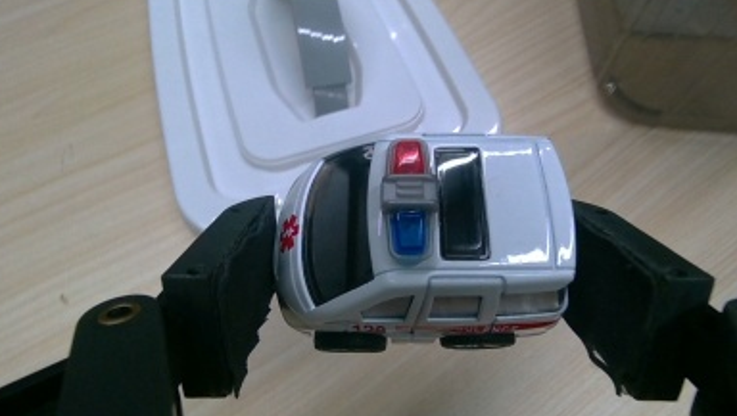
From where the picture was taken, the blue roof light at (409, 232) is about 7.2 centimeters away.
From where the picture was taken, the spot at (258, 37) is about 24.8 centimeters away.
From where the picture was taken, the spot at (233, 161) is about 21.2 centimeters away.
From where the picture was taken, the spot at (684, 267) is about 6.7 centimeters away.
